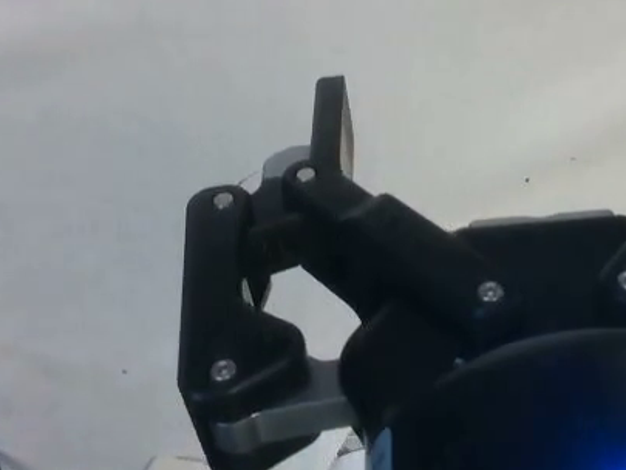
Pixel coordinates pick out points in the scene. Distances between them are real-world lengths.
The segment joining the point at [3, 126] and the point at [476, 95] has a length of 31.6 centimetres.
The vector from the point at [210, 54] to the point at [452, 173] has a length of 18.1 centimetres.
A straight line from the point at [439, 90] to the point at [249, 50] would be 12.5 centimetres long.
From the viewpoint of this photo, the point at [439, 90] is 60.7 centimetres away.
From the lens, the point at [452, 173] is about 64.5 centimetres away.
